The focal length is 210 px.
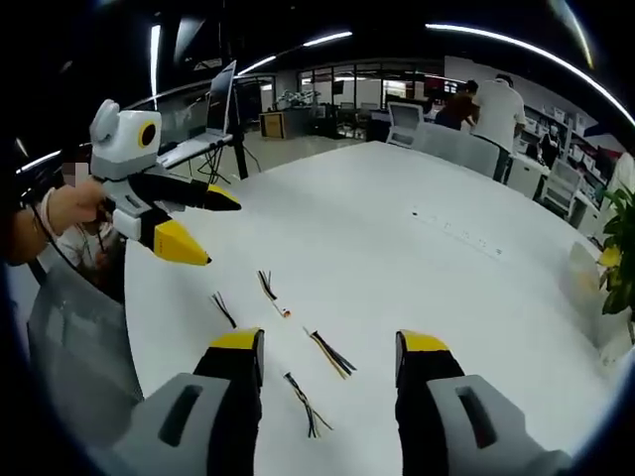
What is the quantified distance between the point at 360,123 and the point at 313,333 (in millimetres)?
4641

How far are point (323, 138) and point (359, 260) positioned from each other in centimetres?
442.3

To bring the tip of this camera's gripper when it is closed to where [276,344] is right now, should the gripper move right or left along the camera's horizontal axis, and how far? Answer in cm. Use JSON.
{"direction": "left", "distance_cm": 6.7}

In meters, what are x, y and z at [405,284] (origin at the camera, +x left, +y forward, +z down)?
(-0.120, 0.285, 0.067)

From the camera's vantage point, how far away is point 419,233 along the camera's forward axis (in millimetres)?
378

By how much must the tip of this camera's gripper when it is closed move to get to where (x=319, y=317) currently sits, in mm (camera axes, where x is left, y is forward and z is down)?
(15, 122, 44)

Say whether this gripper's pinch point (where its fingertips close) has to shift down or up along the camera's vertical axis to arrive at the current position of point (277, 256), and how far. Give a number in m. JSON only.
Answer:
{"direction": "up", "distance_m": 0.026}

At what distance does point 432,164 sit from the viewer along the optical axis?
0.731 metres

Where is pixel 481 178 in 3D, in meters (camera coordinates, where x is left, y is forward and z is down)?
(-0.660, 0.659, -0.254)

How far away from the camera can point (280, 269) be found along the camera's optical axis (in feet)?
1.039

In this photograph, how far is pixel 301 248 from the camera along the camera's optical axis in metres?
0.355

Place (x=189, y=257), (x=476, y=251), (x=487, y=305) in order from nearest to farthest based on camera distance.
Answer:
(x=189, y=257), (x=487, y=305), (x=476, y=251)

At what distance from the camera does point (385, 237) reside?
0.371 meters

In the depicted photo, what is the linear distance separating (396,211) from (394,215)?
17 mm

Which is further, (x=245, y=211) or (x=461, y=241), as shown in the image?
(x=245, y=211)

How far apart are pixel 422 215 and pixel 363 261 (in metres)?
0.206

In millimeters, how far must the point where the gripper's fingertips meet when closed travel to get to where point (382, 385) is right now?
123

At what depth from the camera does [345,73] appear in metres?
4.000

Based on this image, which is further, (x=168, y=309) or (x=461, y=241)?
(x=461, y=241)

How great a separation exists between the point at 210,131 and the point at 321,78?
540.8 cm

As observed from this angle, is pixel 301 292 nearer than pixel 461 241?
Yes

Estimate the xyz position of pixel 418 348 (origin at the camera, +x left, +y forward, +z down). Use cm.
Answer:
(-4.4, 8.0, 5.1)

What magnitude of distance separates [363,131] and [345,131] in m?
0.416

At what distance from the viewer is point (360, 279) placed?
298 mm

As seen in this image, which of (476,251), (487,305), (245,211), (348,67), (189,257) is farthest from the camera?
(348,67)

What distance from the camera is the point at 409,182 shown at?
0.568m

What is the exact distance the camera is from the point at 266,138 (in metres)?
4.383
